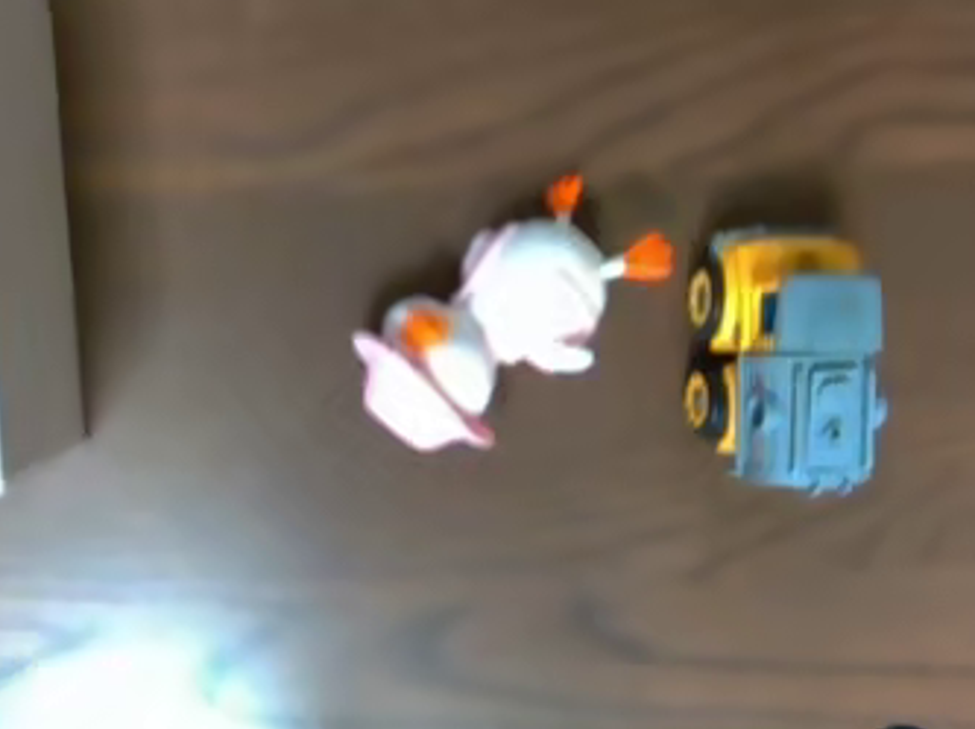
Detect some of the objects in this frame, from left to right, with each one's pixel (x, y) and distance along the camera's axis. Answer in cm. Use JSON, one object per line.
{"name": "white plush duck toy", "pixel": [534, 291], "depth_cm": 35.4}
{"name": "yellow blue toy truck", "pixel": [789, 326], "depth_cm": 34.3}

